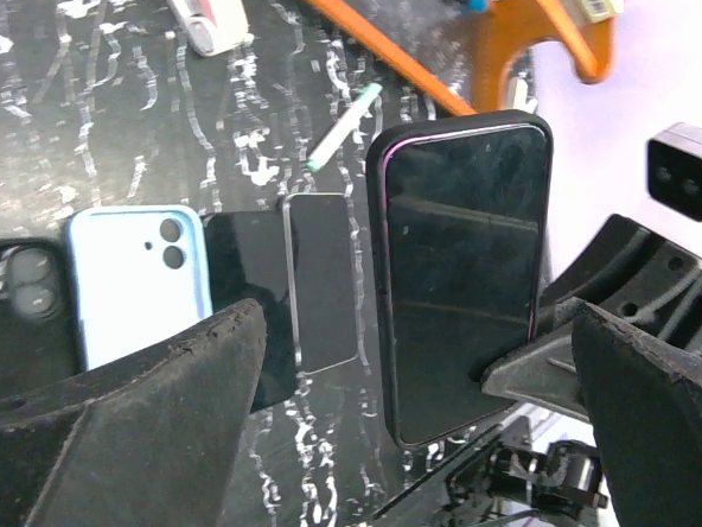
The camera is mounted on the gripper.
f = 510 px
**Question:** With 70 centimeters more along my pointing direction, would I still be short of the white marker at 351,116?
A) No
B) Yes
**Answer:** A) No

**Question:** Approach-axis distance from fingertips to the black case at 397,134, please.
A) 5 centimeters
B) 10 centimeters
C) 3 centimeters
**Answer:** A) 5 centimeters

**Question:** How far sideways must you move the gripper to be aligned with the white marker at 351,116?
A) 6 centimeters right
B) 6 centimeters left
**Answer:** B) 6 centimeters left

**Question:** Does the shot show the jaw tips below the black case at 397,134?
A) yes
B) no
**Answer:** A) yes

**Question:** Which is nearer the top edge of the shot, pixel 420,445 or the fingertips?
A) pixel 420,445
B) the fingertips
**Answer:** B) the fingertips

